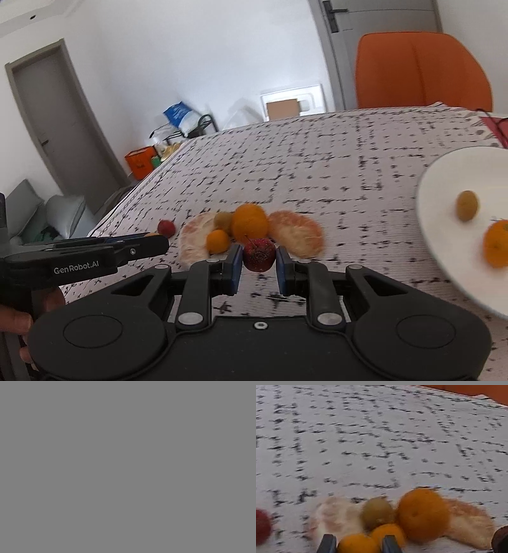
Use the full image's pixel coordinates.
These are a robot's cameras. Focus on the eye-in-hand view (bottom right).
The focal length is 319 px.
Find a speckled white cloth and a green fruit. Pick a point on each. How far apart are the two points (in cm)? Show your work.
Speckled white cloth: pixel (287, 439), depth ≈ 31.2 cm
Green fruit: pixel (376, 512), depth ≈ 23.2 cm
Offset in the image plane ≈ 10.5 cm
Depth offset = 31.2 - 23.2 = 8.0 cm
Distance = √(offset in the image plane² + depth offset²) = √(10.5² + 8.0²) = 13.2 cm
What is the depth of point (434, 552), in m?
0.24
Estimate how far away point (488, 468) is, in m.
0.37
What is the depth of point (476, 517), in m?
0.26
